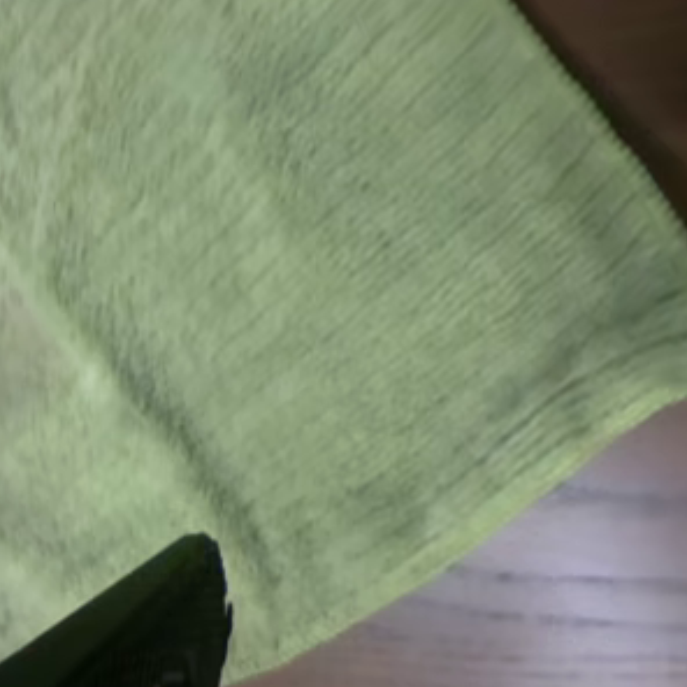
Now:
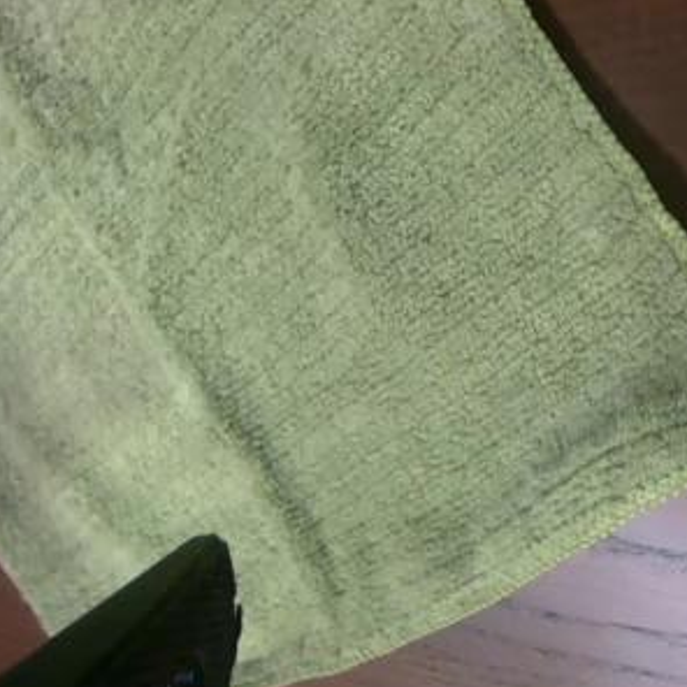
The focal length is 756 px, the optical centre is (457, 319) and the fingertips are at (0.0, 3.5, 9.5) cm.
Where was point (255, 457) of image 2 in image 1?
[177, 439]
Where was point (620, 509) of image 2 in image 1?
[587, 441]
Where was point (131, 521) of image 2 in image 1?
[26, 529]
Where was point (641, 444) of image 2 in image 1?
[607, 371]
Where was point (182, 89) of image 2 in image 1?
[84, 38]
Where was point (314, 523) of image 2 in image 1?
[245, 506]
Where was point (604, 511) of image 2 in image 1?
[570, 446]
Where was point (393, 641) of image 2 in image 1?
[339, 622]
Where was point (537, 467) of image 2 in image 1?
[491, 416]
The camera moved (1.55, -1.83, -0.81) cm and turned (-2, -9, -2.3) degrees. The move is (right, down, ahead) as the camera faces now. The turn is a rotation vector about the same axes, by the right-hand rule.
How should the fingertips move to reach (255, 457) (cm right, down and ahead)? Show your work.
In image 1: (177, 439)
Lens distortion: small
Without the rotation = (177, 439) rotated by (2, 9, 2.3) degrees = (303, 399)
Disparity in y = 399 - 457 = -58 px
Pixels from centre = 399 - 319 = 80 px
Depth = (focal length * move down - pixels from centre * move ahead) / disparity = (756 * (-1.83) - 80 * (-0.81)) / (-58) = (-1383.48 - (-64.8)) / (-58) = -1318.68 / (-58) = 22.7 cm
Right of the camera = (x - centre x) * depth / focal length = (255 - 457) * 22.7 / 756 = -6.1 cm
Down from the camera = (y - centre y) * depth / focal length = (457 - 319) * 22.7 / 756 = 4.1 cm
Offset = (right, down, depth) - fingertips = (-6.1, 4.1, 22.7) - (0.0, 3.5, 9.5) = (-6.1, 0.6, 13.2) cm
Would closing now pinch that exact spot? no
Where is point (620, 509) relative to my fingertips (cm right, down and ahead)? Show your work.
In image 1: (587, 441)
Lens distortion: small
Without the rotation = (587, 441) rotated by (2, 9, 2.3) degrees = (708, 426)
Disparity in x = 708 - 620 = 88 px
Pixels from centre = 708 - 457 = 251 px
Depth = (focal length * move right - pixels from centre * move ahead) / disparity = (756 * 1.55 - 251 * (-0.81)) / 88 = (1171.8 - (-203.31)) / 88 = 1375.11 / 88 = 15.6 cm
Right of the camera = (x - centre x) * depth / focal length = (620 - 457) * 15.6 / 756 = 3.4 cm
Down from the camera = (y - centre y) * depth / focal length = (509 - 319) * 15.6 / 756 = 3.9 cm
Offset = (right, down, depth) - fingertips = (3.4, 3.9, 15.6) - (0.0, 3.5, 9.5) = (3.4, 0.4, 6.1) cm
Would closing now pinch that exact spot? no
